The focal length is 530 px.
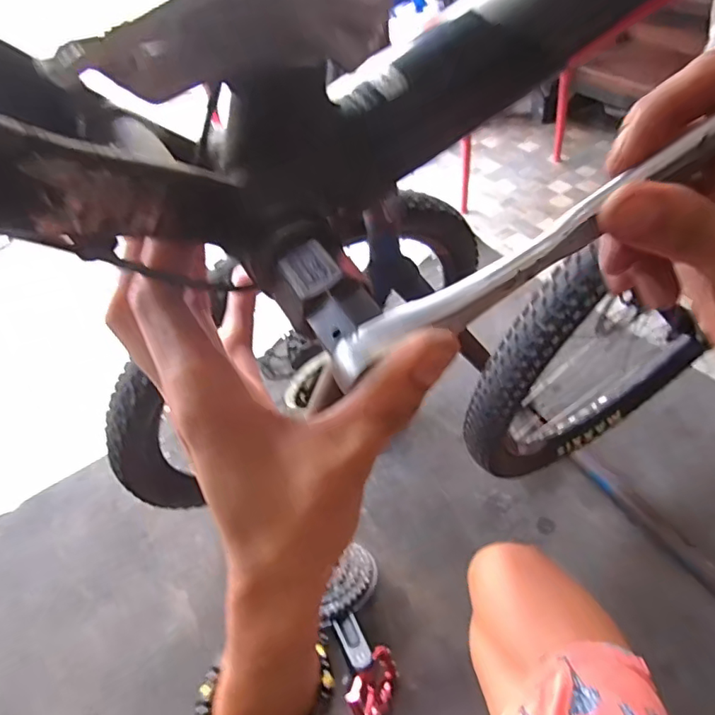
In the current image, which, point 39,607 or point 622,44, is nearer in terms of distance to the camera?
point 39,607

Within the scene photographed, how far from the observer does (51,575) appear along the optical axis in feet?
3.68

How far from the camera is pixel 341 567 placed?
91.9cm

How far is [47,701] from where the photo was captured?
937 millimetres

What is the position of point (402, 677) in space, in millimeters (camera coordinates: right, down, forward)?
(79, 545, 872)

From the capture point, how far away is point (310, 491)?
193 mm

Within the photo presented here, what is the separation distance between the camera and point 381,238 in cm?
65.4

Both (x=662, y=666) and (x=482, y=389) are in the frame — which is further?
(x=662, y=666)

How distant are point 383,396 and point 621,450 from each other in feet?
3.72

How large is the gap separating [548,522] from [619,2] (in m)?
0.94

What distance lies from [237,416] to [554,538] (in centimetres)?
97.7

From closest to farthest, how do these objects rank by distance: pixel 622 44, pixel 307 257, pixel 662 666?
pixel 307 257, pixel 662 666, pixel 622 44

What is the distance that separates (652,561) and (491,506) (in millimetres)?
305

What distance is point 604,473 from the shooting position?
1.04 meters

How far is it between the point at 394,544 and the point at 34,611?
730 millimetres

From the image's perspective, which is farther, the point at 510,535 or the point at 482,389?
the point at 510,535

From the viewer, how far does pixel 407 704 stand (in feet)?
2.76

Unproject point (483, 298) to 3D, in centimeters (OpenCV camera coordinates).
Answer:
(4.7, -2.1, 19.4)

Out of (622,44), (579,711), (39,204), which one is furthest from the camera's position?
(622,44)

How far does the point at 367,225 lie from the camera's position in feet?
2.09

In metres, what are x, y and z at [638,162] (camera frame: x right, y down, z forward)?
(0.100, -0.069, 0.186)

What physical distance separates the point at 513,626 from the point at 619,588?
441mm

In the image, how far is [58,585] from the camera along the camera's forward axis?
1.10 metres
